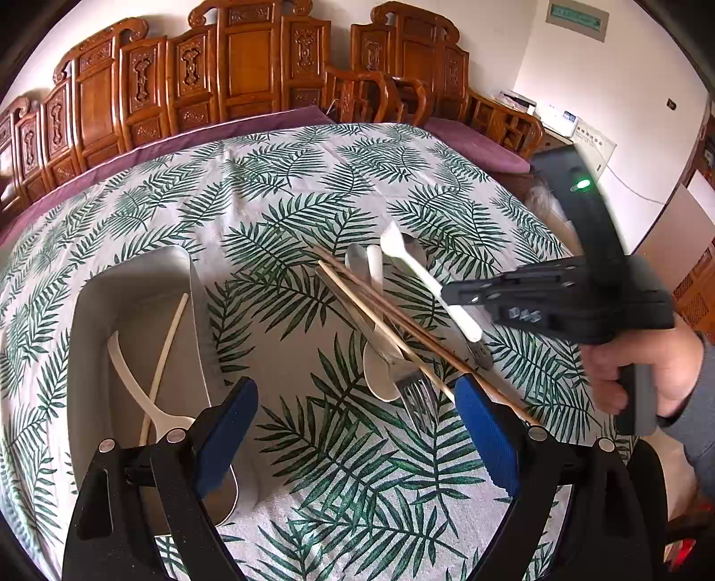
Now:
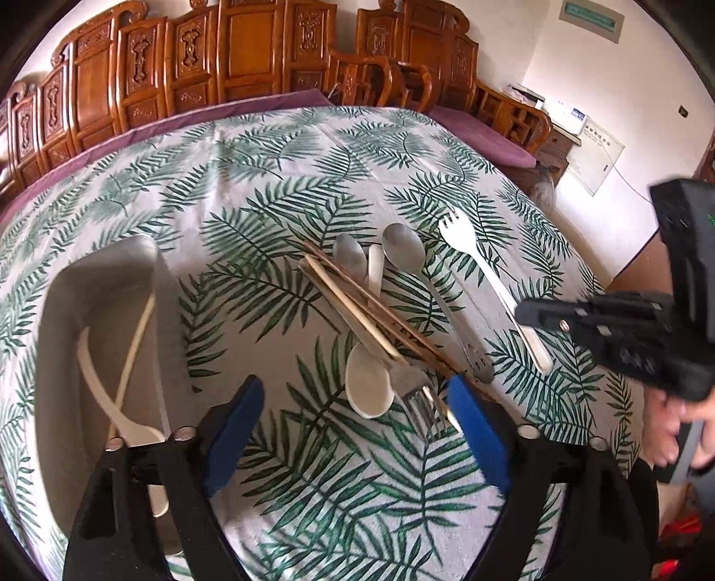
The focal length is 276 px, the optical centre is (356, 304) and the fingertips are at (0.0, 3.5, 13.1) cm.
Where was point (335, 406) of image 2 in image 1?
[354, 392]
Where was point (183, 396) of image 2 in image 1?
[215, 389]
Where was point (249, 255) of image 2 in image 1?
[269, 265]
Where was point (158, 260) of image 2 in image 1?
[191, 269]
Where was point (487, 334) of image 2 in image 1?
[485, 327]
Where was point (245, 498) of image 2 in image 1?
[275, 478]
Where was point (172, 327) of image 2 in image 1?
[203, 330]
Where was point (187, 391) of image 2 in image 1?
[219, 384]
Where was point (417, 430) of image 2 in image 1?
[427, 411]
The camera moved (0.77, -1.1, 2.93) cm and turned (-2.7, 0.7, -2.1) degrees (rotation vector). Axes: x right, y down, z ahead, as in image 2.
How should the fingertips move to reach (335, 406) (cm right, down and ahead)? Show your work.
Match in image 1: (354, 392)
Lens distortion: too large to triangulate
Depth by eye: about 17.0 cm
Right of the camera: about -1.4 cm
Down from the camera: about 6.7 cm
Offset = (right, down, depth) - fingertips = (-1.4, 6.7, 17.0) - (0.0, 3.5, 13.1) = (-1.4, 3.2, 3.9) cm
Between the fingers? no
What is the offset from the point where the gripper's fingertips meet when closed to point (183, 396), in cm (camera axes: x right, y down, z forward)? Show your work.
Match in image 1: (215, 389)
Lens distortion: too large to triangulate
Depth by eye: about 13.3 cm
Right of the camera: about -10.3 cm
Down from the camera: about 5.5 cm
Offset = (right, down, depth) - fingertips = (-10.3, 5.5, 13.3) - (0.0, 3.5, 13.1) = (-10.3, 2.0, 0.2) cm
Between the fingers? no
